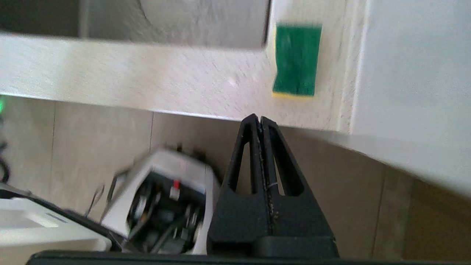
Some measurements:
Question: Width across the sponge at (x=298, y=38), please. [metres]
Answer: 0.058 metres

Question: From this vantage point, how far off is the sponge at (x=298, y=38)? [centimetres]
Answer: 33.0 centimetres

